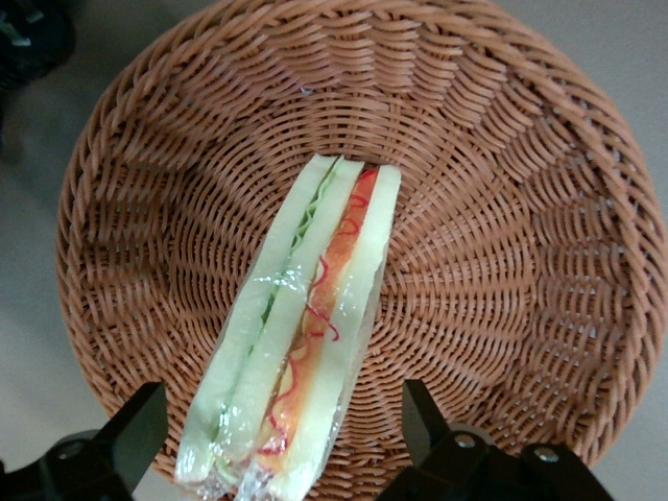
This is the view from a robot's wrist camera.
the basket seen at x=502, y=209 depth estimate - 8 inches
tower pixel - tower not visible
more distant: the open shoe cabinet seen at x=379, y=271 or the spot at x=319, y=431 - not in this picture
